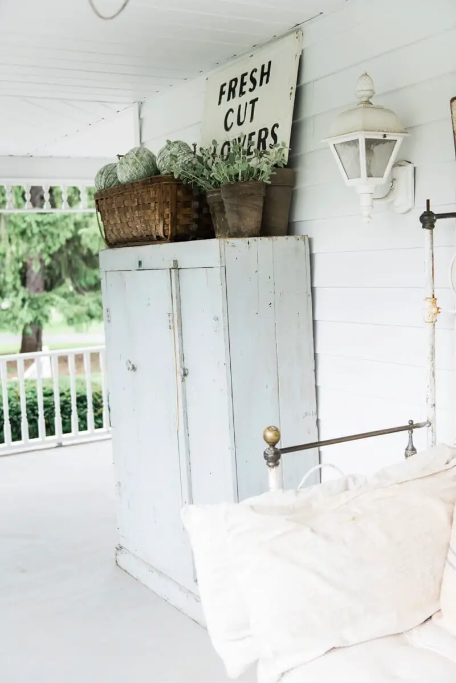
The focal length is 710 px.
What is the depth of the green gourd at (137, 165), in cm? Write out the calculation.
Endpoints: (116, 169), (156, 159)
Actual size ≈ 16.6 cm
Size in pixels = √((156 - 116)² + (169 - 159)²) = 41 px
Distance = focal length · actual size / size in pixels = 710 · 16.6 / 41 = 287.5 cm
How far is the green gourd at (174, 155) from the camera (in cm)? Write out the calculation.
Endpoints: (187, 143), (160, 173)
Actual size ≈ 15.8 cm
Size in pixels = √((187 - 160)² + (173 - 143)²) = 40 px
Distance = focal length · actual size / size in pixels = 710 · 15.8 / 40 = 280.4 cm
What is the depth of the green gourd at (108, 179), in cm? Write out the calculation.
Endpoints: (107, 164), (106, 189)
Actual size ≈ 11.2 cm
Size in pixels = √((107 - 106)² + (189 - 164)²) = 25 px
Distance = focal length · actual size / size in pixels = 710 · 11.2 / 25 = 318.1 cm
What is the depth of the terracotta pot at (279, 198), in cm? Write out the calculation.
Endpoints: (282, 168), (273, 236)
Actual size ≈ 26.6 cm
Size in pixels = √((282 - 273)² + (236 - 168)²) = 69 px
Distance = focal length · actual size / size in pixels = 710 · 26.6 / 69 = 273.7 cm
